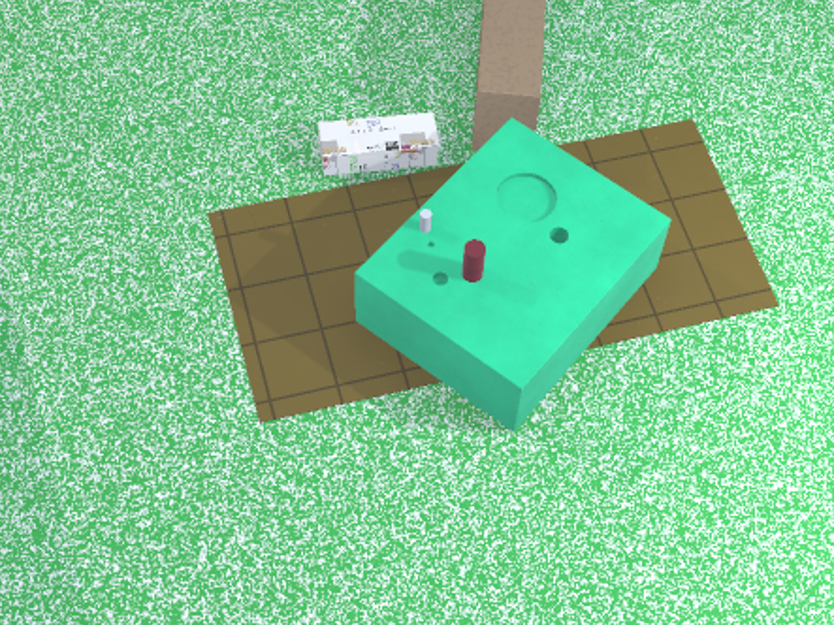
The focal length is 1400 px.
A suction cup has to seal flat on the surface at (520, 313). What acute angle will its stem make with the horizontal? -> Approximately 90 degrees.
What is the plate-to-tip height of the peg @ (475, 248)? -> Approximately 4 centimeters.
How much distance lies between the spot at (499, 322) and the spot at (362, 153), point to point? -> Approximately 24 centimeters.
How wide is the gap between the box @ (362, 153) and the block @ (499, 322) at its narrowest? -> Approximately 5 centimeters.
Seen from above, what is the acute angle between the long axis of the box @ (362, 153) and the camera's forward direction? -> Approximately 79 degrees.
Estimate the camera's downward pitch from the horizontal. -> Approximately 58 degrees.
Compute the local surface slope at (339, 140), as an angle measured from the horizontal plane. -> Approximately 0 degrees.
